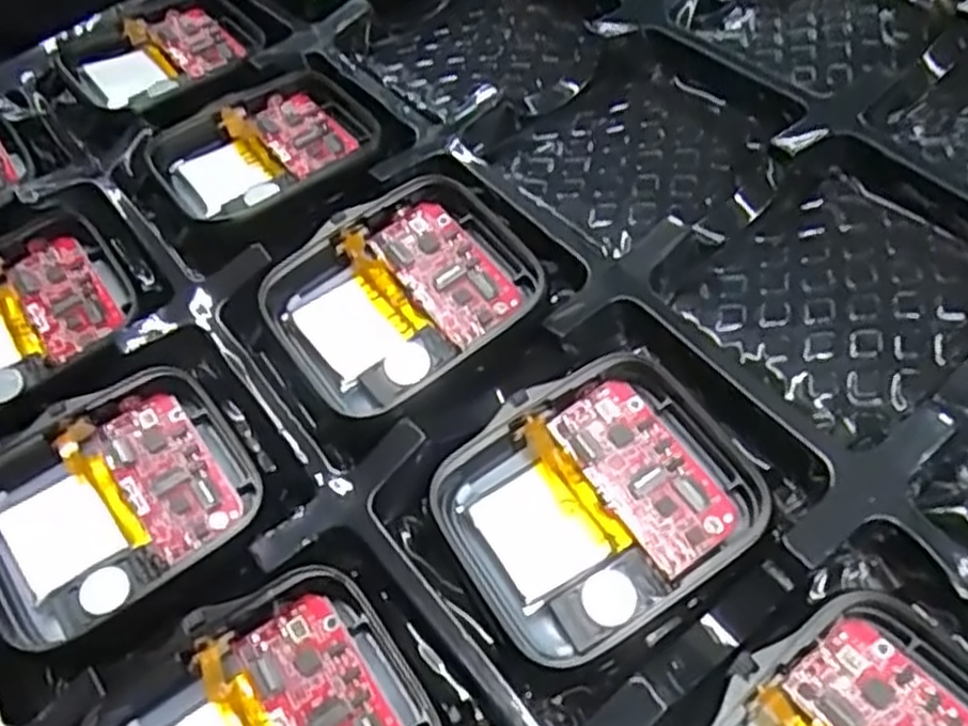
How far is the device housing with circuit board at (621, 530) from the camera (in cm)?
12.5
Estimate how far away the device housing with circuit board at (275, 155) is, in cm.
17.3
